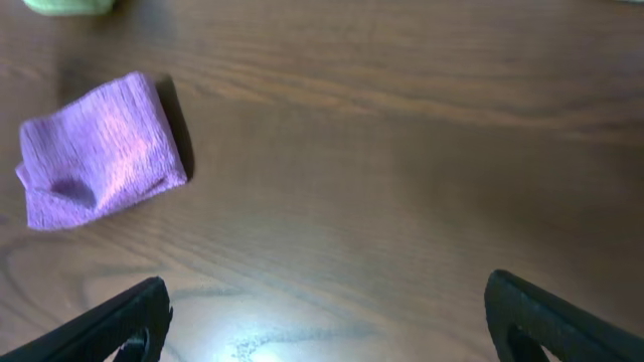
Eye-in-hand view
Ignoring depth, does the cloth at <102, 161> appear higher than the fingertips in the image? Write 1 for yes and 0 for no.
1.
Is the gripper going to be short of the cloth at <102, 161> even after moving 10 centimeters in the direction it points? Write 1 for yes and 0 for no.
1
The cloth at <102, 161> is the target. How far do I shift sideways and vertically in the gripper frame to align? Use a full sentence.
Move the gripper 22.0 centimeters to the left and 4.7 centimeters down.
